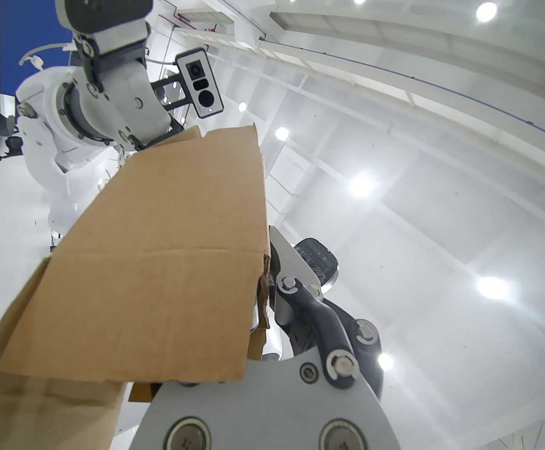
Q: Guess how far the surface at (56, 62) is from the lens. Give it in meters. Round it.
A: Around 0.9 metres.
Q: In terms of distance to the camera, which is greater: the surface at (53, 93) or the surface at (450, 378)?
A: The surface at (450, 378).
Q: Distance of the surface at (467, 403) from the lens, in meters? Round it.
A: Around 4.6 metres.
